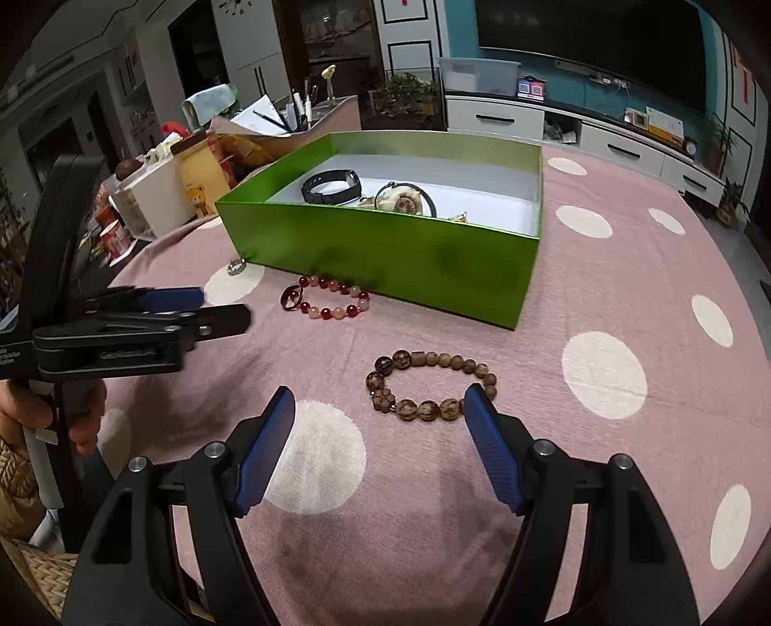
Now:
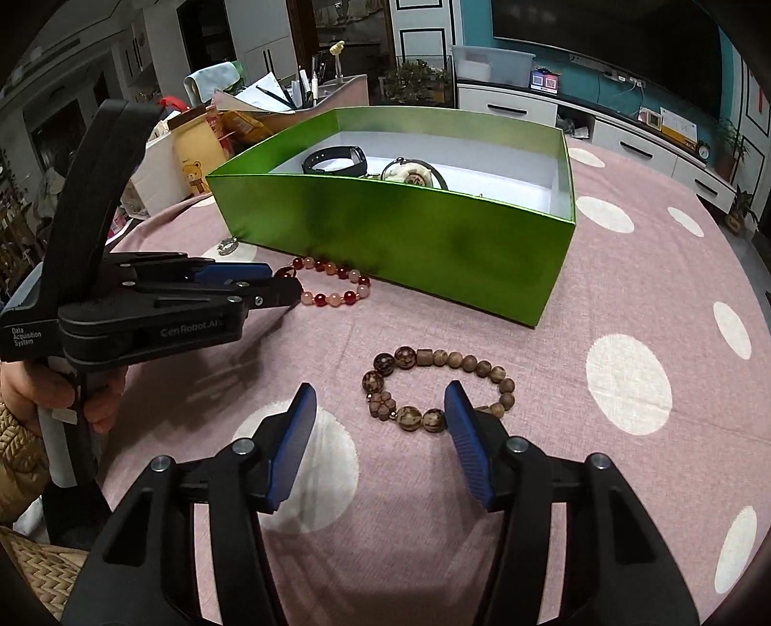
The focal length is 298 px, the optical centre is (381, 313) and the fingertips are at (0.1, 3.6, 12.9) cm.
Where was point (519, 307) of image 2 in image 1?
[499, 313]
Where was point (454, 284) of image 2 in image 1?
[442, 295]
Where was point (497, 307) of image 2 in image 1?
[480, 314]
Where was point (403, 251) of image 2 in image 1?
[396, 269]
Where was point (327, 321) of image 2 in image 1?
[333, 332]
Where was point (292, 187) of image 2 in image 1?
[294, 215]
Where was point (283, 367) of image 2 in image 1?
[297, 372]
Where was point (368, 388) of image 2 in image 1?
[371, 386]
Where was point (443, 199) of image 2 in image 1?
[429, 225]
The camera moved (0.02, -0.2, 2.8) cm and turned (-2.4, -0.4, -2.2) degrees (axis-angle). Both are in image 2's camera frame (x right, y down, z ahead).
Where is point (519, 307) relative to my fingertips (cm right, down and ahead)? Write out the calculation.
Same point in image 1: (499, 313)
Lens distortion: too large to triangulate
Depth ≈ 15.5 cm
Right of the camera ≈ 7.8 cm
Down from the camera ≈ -0.3 cm
Offset = (right, down, depth) - fingertips = (7.8, -0.3, 15.5) - (0.1, 3.6, 12.9) = (7.7, -3.9, 2.6) cm
Would the fingertips close on that exact spot? no
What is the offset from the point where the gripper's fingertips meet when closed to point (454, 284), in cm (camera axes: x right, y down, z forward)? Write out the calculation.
Same point in image 1: (442, 295)
Lens distortion: small
Without the rotation = (442, 295) rotated by (2.4, 0.4, 2.2) degrees = (445, 285)
Shift in x = 445 - 454 = -9 px, too small to triangulate
Depth ≈ 16.8 cm
Right of the camera = (x - centre x) · depth / focal length = (454 - 381) · 16.8 / 298 = 4.1 cm
Down from the camera = (y - centre y) · depth / focal length = (284 - 313) · 16.8 / 298 = -1.6 cm
Offset = (right, down, depth) - fingertips = (4.1, -1.6, 16.8) - (0.1, 3.6, 12.9) = (4.0, -5.2, 3.9) cm
Would the fingertips close on that exact spot? no
